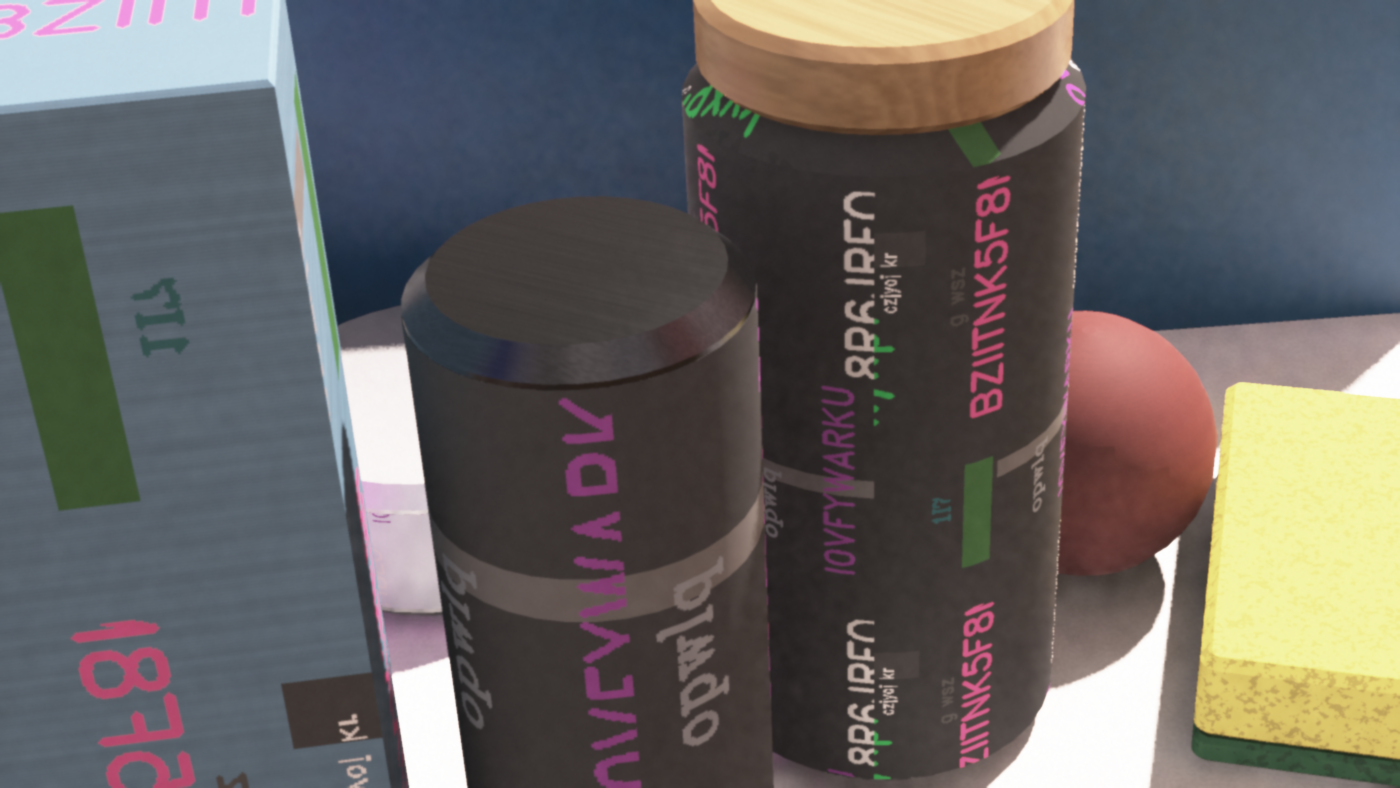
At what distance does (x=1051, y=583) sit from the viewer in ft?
1.324

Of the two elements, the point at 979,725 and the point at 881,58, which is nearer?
the point at 881,58

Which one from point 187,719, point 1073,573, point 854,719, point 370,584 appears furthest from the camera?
point 1073,573

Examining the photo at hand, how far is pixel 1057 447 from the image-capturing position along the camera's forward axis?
0.385 m

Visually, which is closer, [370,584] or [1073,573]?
[370,584]

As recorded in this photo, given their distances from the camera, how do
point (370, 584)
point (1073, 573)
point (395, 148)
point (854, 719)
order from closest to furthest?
point (370, 584), point (854, 719), point (1073, 573), point (395, 148)

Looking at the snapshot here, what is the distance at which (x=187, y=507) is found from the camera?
299 millimetres

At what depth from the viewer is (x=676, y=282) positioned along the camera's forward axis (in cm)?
30.8

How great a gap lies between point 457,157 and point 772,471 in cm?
16.8

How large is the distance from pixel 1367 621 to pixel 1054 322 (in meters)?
0.096

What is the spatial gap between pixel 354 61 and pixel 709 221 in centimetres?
16.4

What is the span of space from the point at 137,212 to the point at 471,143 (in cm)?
23.5

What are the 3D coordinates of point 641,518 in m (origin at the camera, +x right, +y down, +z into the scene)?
(-0.009, 0.018, 0.307)

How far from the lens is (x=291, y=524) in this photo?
0.303 metres

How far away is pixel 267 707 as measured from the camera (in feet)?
1.050

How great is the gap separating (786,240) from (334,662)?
99mm

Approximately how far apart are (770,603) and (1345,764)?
115 mm

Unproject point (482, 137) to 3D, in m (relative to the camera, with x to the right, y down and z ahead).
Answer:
(-0.052, -0.061, 0.505)

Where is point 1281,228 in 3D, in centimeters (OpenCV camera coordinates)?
(14.7, -4.2, 53.4)

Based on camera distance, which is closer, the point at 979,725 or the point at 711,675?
the point at 711,675

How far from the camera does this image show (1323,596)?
1.354 feet

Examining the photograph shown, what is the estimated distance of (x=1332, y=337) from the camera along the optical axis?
21.30 inches

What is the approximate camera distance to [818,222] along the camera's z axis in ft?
1.119
